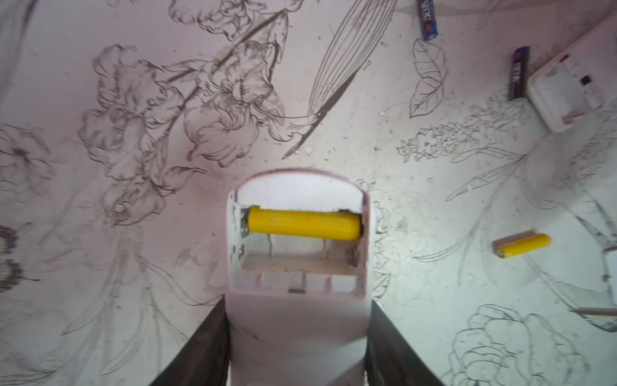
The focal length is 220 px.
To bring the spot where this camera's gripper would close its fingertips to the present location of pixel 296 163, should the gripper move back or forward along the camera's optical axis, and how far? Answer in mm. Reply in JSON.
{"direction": "forward", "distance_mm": 95}

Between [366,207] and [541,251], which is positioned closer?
[366,207]

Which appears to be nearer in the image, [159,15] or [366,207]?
[366,207]

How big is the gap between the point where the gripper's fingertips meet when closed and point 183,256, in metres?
0.133

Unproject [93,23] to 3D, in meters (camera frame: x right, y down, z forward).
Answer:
(-0.173, -0.132, 0.185)

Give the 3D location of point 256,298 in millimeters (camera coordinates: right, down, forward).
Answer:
(-15, 37, 79)

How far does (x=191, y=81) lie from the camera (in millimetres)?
187

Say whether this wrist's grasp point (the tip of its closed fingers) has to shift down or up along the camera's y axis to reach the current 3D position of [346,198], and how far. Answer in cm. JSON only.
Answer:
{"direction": "up", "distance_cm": 4.7}

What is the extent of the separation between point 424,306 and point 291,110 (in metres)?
0.200

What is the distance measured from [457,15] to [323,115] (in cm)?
14.9

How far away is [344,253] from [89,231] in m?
0.217

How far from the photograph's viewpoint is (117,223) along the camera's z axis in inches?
7.27

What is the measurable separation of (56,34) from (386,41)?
0.285m

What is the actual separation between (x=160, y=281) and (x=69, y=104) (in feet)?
0.528

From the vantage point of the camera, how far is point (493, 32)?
19.5 cm

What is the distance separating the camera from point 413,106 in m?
0.193

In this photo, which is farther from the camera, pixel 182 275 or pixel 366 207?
pixel 182 275

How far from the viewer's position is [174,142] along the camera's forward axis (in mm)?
186

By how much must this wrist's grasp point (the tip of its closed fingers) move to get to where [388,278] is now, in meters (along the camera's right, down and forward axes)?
(0.083, 0.023, 0.097)

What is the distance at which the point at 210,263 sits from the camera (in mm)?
187

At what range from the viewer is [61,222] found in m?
0.183

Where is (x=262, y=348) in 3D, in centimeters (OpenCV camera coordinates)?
(-1.3, 5.6, 8.1)

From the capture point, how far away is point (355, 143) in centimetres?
19.1

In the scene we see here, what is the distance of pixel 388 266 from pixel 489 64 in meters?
0.193

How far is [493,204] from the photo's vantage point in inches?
7.66
